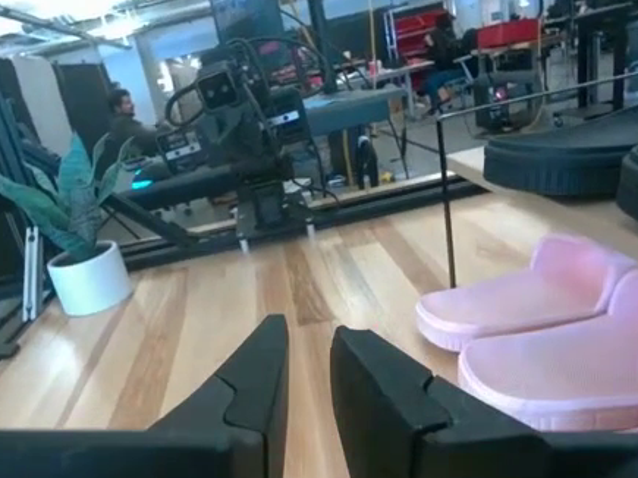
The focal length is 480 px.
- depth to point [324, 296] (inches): 21.3
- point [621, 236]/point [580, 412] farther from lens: point [580, 412]
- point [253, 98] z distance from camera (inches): 22.3
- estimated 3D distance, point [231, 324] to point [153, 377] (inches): 4.2
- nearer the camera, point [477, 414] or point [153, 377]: point [477, 414]
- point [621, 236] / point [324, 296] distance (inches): 13.9
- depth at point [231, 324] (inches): 20.4
